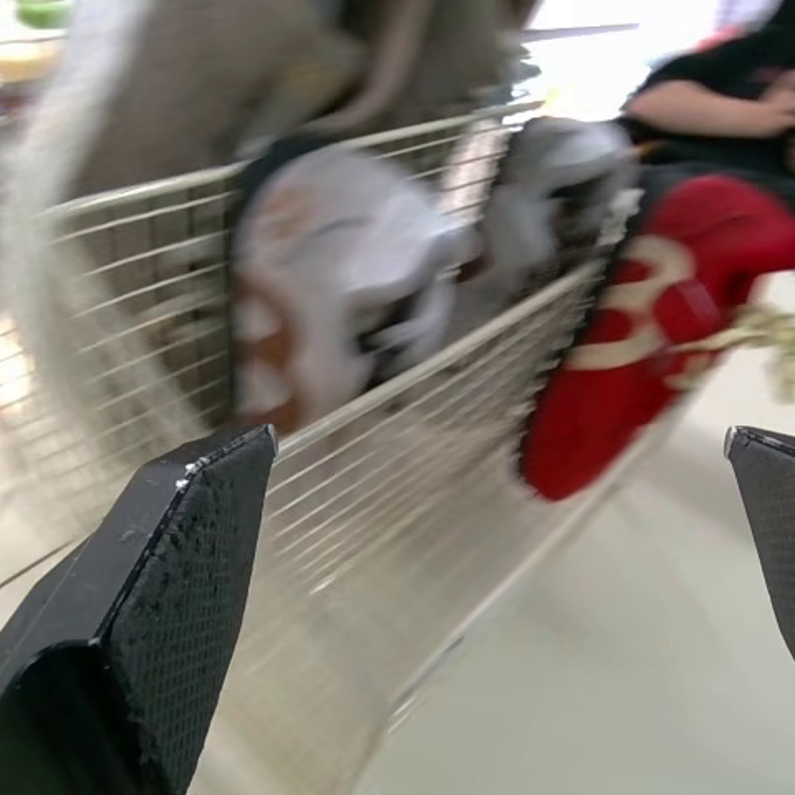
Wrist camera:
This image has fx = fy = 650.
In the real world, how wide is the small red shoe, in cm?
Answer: 5.2 cm.
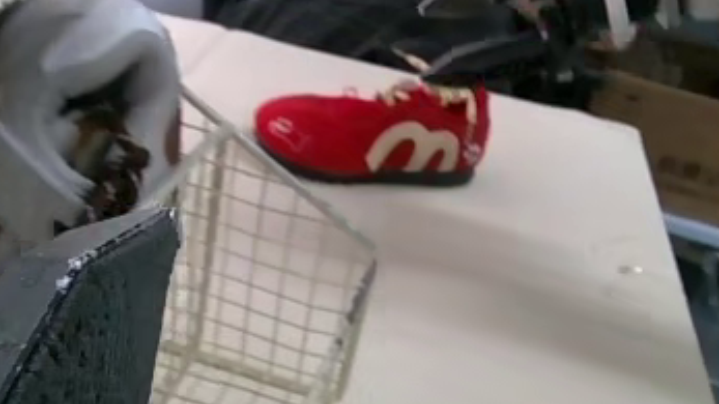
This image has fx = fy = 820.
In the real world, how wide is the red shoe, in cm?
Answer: 5.6 cm.
